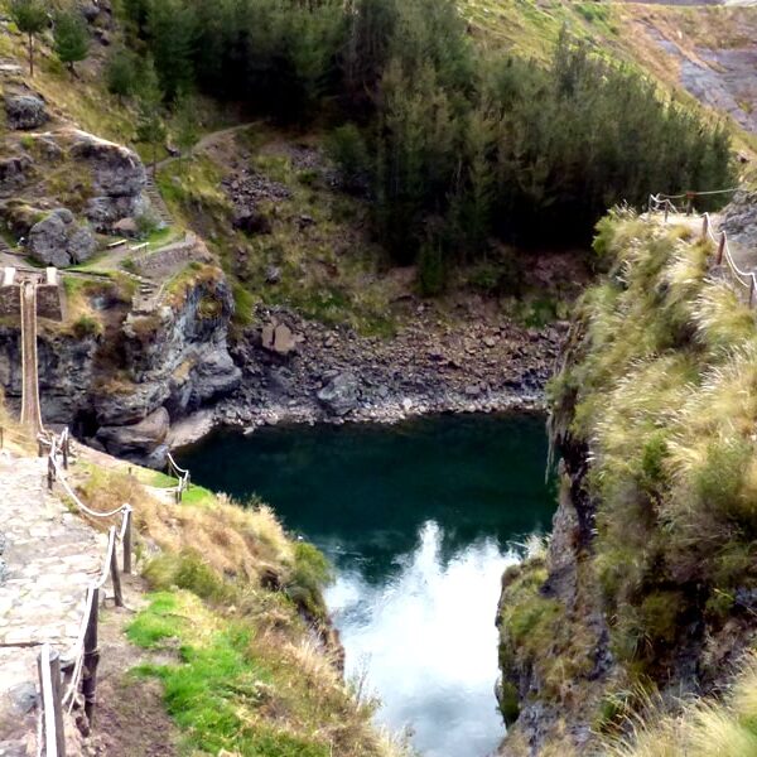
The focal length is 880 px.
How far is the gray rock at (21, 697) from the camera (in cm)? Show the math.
Edges: (25, 681), (24, 713)
True span ≈ 32.0 cm
Apparent span = √((25 − 24)² + (713 − 681)²) = 32 px
Distance = focal length × true span ÷ apparent span = 880 × 32.0 ÷ 32 = 880.0 cm
